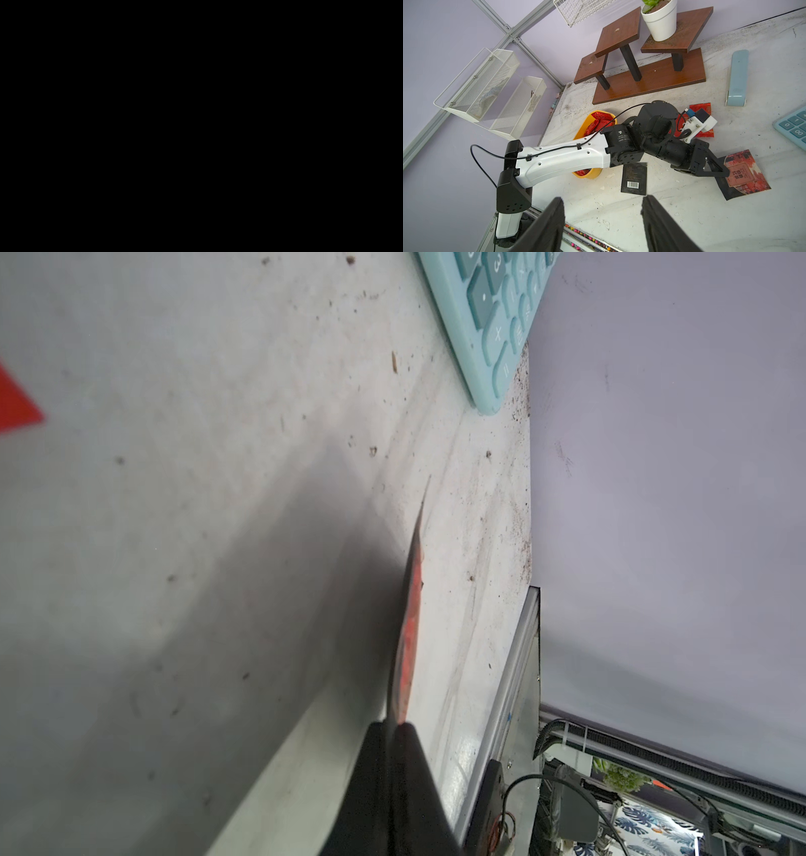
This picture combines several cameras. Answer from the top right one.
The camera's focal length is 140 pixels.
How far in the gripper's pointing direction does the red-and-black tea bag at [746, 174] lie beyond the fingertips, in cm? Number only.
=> 16.7
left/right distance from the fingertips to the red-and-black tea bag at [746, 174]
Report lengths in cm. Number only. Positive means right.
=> +31.1
